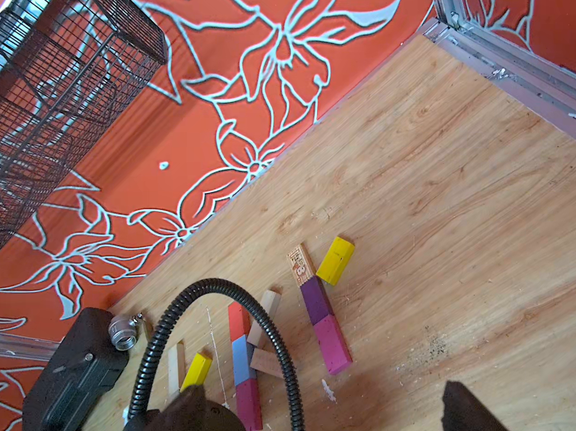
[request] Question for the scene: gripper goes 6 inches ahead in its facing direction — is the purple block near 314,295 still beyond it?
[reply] Yes
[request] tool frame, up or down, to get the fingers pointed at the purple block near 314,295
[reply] For pointing at the purple block near 314,295, the required vertical shift in the gripper's frame is down.
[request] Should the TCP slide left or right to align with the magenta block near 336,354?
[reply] Right.
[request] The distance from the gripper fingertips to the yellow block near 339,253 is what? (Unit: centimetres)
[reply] It measures 33.8 centimetres.
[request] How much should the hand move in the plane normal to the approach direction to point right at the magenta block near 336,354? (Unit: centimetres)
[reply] Shift 1.1 centimetres to the right and 20.9 centimetres down.
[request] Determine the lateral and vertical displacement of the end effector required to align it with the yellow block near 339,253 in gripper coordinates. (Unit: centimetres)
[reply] In the gripper's frame, pointing the fingers straight at the yellow block near 339,253 calls for a shift of 1.7 centimetres to the right and 13.9 centimetres down.
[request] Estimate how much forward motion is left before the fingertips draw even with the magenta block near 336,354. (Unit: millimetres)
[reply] 205 millimetres forward.
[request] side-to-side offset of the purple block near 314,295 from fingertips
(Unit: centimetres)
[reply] Close to 1.8 centimetres to the left.
